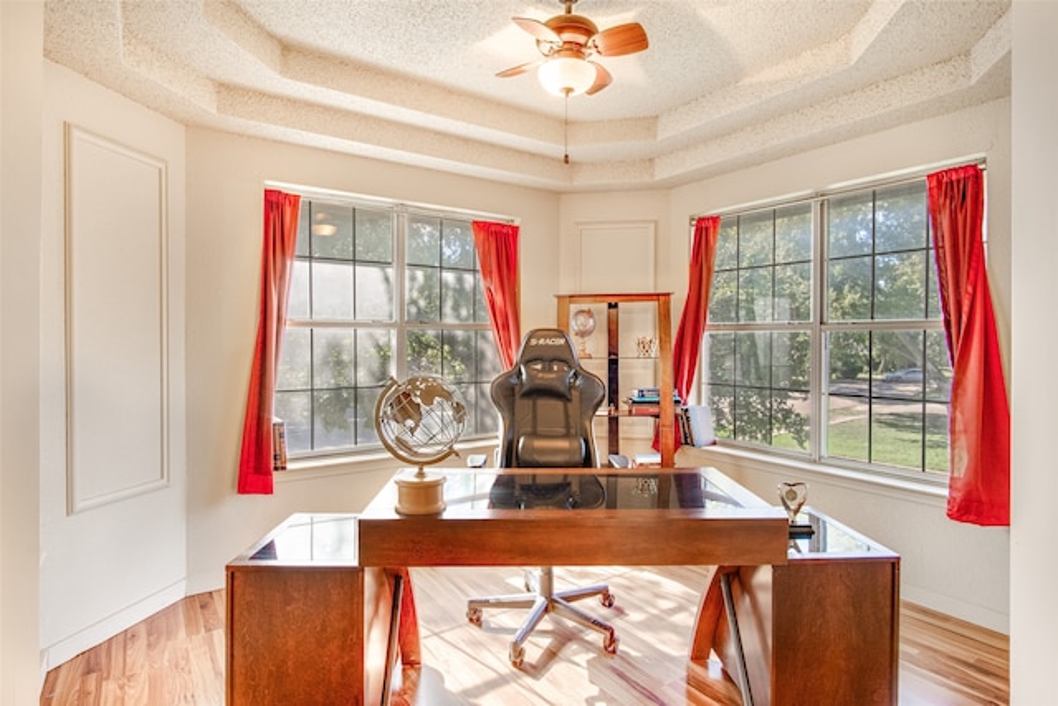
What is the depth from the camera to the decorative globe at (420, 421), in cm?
176.0
